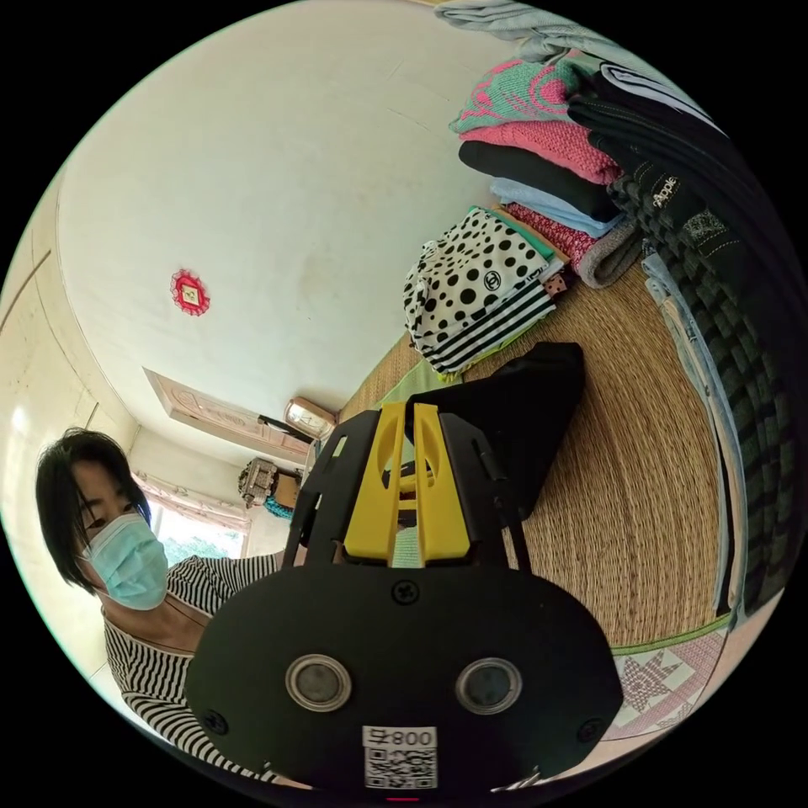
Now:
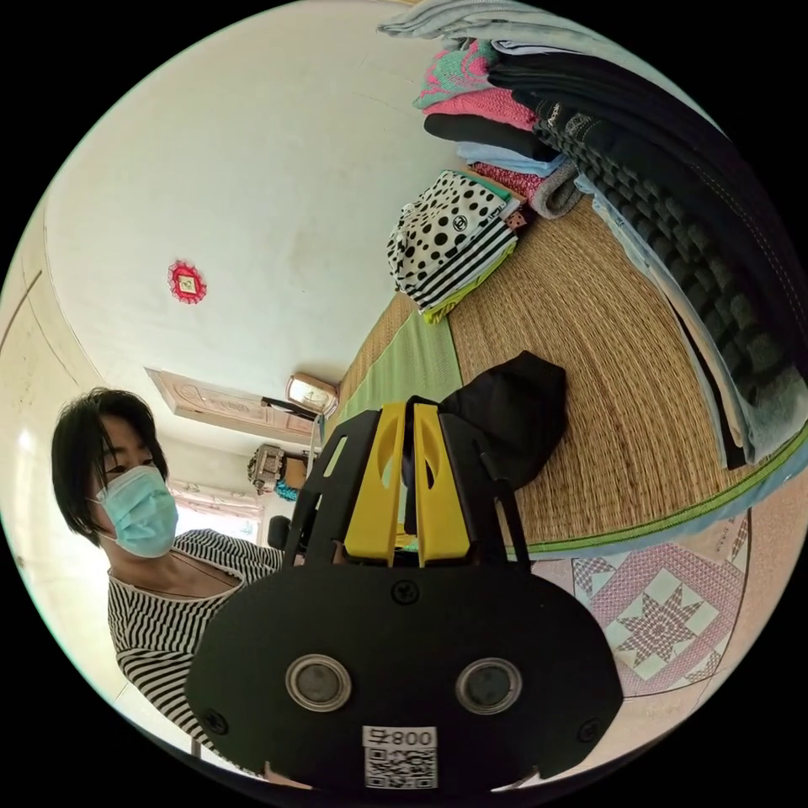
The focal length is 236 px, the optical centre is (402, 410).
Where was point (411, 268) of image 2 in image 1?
[430, 325]
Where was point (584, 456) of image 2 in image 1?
[592, 577]
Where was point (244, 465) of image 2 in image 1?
[235, 475]
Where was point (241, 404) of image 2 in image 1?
[237, 417]
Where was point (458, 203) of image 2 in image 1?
[491, 254]
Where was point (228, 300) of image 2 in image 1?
[231, 317]
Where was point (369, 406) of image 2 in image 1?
hidden
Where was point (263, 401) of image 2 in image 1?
[259, 418]
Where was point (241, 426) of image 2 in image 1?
[235, 438]
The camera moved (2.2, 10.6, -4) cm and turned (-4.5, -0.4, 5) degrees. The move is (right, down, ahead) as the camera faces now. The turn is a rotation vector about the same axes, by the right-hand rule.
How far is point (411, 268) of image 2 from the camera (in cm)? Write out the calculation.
Same point in image 1: (430, 325)
Lens distortion: too large to triangulate
Depth by eye: about 44.8 cm
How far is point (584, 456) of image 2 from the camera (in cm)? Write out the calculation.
Same point in image 1: (592, 577)
Lens distortion: too large to triangulate
Depth by eye: about 23.4 cm
